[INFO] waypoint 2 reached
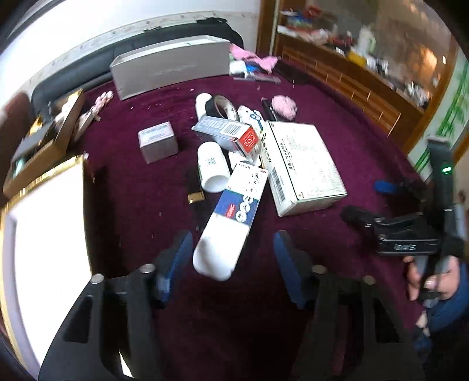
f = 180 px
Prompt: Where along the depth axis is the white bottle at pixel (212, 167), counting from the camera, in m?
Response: 0.193 m.

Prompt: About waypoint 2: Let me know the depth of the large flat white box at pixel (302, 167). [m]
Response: 0.173 m.

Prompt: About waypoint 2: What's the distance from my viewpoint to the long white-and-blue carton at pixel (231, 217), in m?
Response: 0.154 m.

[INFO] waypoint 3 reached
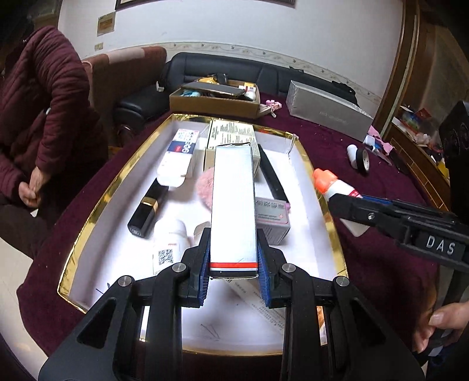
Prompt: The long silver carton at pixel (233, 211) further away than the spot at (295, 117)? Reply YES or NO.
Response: NO.

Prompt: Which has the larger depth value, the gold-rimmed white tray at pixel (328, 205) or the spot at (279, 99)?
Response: The spot at (279, 99).

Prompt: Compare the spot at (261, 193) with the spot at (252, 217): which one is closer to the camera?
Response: The spot at (252, 217).

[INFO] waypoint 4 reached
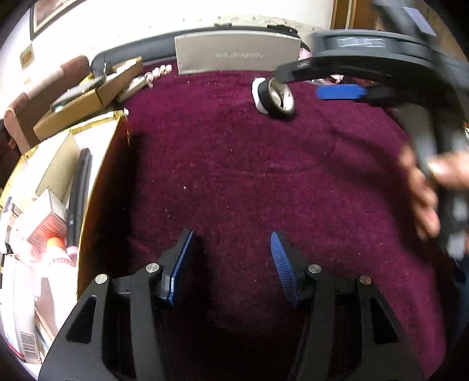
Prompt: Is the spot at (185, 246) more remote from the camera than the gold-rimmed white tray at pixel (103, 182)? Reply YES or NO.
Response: NO.

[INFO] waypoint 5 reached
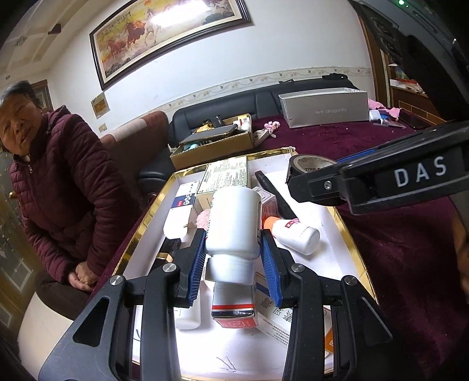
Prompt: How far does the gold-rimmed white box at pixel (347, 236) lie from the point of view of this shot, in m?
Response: 0.127 m.

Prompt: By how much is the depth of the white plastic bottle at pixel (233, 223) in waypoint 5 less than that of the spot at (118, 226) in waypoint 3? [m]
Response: 0.060 m.

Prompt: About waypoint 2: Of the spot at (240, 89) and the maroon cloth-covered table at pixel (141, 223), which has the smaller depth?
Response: The maroon cloth-covered table at pixel (141, 223).

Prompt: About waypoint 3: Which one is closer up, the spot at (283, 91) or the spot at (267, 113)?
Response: The spot at (267, 113).

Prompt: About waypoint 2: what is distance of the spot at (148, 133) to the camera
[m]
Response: 0.212 m.

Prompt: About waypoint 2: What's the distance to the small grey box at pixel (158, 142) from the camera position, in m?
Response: 0.209 m.

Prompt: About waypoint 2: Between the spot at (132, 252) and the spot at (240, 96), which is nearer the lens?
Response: The spot at (132, 252).

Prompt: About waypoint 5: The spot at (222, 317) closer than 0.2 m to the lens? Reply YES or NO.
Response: YES.

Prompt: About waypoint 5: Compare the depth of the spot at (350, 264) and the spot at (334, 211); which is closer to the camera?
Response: The spot at (350, 264).

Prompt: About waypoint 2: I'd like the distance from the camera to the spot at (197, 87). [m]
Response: 0.367 m.

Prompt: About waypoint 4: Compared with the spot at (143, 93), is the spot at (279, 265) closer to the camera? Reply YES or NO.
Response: YES.

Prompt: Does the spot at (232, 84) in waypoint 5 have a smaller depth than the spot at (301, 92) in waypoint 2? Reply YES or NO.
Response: NO.

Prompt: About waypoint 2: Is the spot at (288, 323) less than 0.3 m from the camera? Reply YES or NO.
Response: YES.

